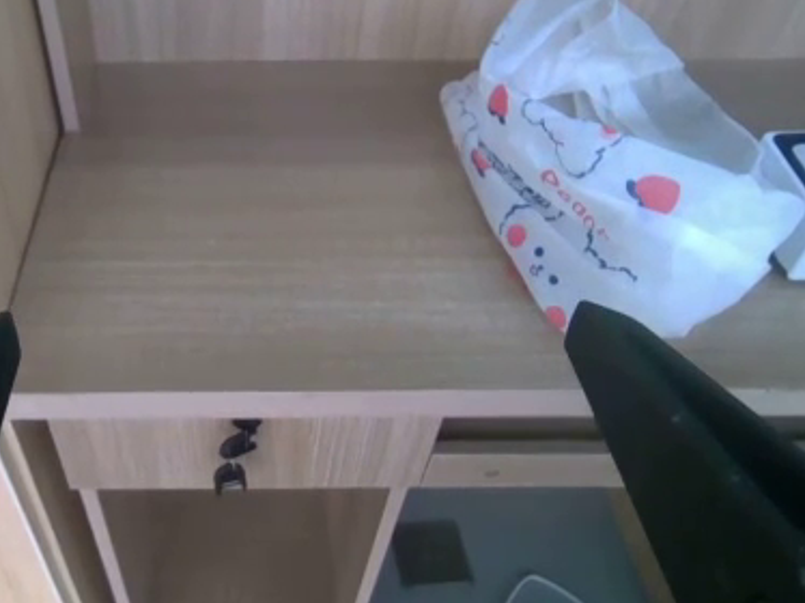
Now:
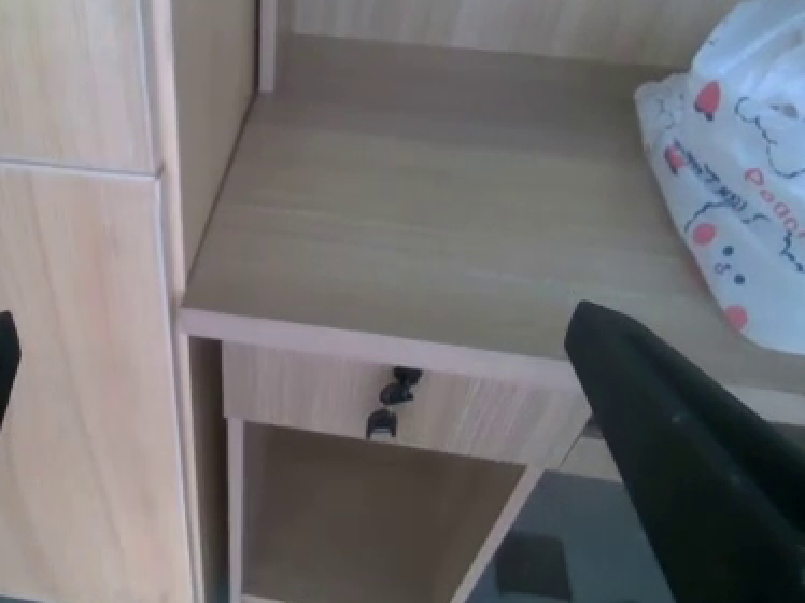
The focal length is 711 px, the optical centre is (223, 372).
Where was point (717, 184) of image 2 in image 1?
[521, 184]
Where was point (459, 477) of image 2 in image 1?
[342, 488]
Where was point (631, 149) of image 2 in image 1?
[446, 149]
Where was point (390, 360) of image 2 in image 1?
[226, 414]
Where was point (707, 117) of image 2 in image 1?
[500, 120]
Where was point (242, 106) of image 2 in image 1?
[43, 152]
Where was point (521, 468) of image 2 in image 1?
[386, 490]
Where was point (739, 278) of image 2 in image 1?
[553, 279]
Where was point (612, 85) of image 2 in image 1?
[420, 84]
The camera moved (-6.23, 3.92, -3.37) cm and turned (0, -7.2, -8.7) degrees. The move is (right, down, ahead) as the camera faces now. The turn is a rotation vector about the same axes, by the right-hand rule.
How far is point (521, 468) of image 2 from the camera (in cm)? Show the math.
Same point in image 1: (386, 490)
Lens distortion: small
Corrected for the turn = (386, 490) rotated by (0, 7.2, 8.7) degrees = (462, 525)
Disparity in x = 462 - 521 = -59 px
Pixels from centre = 462 - 223 = 239 px
Depth = (focal length × move right - pixels from centre × move ahead) / disparity = (711 × (-6.23) - 239 × (-3.37)) / (-59) = (-4429.53 - (-805.43)) / (-59) = -3624.1 / (-59) = 61.4 cm
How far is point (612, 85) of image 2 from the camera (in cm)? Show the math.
Same point in image 1: (420, 84)
Lens distortion: small
Corrected for the turn = (420, 84) rotated by (0, 7.2, 8.7) degrees = (564, 112)
Disparity in x = 564 - 612 = -48 px
Pixels from centre = 564 - 223 = 341 px
Depth = (focal length × move right - pixels from centre × move ahead) / disparity = (711 × (-6.23) - 341 × (-3.37)) / (-48) = (-4429.53 - (-1149.17)) / (-48) = -3280.36 / (-48) = 68.3 cm
